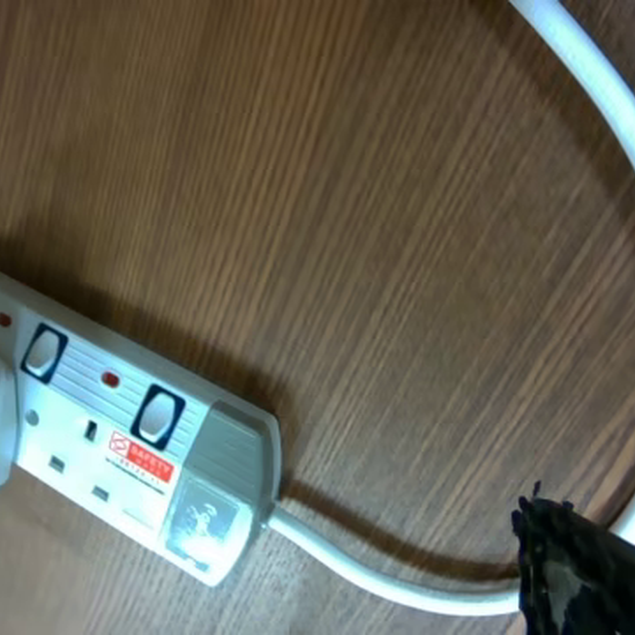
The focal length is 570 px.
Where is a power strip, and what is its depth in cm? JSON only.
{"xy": [143, 441], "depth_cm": 21.0}
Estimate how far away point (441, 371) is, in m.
0.19
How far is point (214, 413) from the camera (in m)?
0.20
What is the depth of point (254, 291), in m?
0.21
